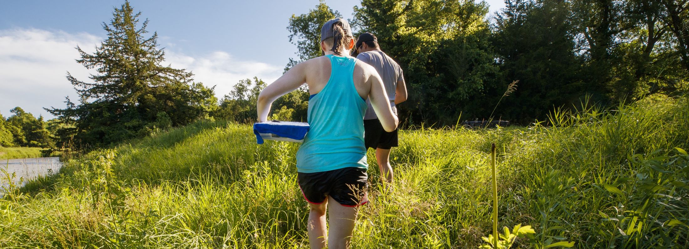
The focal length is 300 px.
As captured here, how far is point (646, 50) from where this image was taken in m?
16.2

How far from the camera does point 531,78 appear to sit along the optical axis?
1579 cm

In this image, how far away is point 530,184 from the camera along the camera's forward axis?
2664 millimetres

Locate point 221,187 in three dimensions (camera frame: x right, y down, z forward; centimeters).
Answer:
(-157, 81, 386)

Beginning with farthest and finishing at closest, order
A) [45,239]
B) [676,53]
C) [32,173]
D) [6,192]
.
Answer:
[676,53]
[32,173]
[6,192]
[45,239]

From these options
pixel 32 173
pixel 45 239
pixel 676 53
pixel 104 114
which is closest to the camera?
pixel 45 239

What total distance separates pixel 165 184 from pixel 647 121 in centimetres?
588

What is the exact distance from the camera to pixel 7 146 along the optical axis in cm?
3678

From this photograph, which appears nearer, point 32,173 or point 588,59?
point 32,173

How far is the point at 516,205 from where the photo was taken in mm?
2434

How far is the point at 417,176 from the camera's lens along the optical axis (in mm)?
3109

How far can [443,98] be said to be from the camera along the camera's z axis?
18.1 m

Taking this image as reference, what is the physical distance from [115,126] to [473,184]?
102 ft

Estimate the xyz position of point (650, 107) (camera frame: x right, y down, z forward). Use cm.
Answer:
(332, -18, 327)

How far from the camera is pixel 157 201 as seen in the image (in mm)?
2848

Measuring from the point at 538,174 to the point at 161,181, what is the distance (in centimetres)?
524

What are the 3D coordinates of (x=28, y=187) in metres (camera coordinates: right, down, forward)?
(-7.94, 1.60, 7.60)

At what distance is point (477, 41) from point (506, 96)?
4266 millimetres

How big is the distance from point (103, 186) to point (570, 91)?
18287 mm

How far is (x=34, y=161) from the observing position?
12.2 meters

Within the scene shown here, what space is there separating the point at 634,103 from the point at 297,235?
152 inches

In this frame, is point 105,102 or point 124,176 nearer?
point 124,176

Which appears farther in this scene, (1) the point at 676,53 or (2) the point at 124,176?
(1) the point at 676,53
